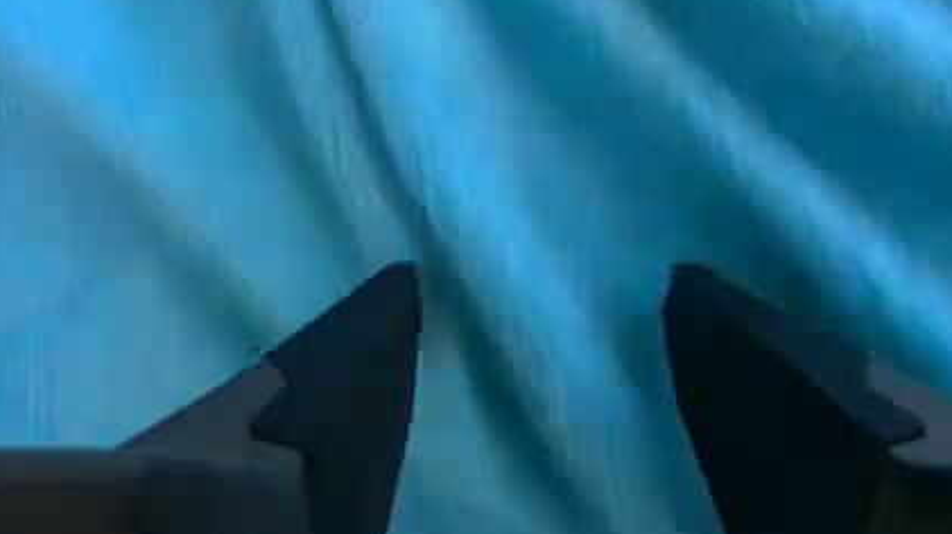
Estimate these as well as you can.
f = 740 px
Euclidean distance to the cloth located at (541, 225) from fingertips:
1.2 cm
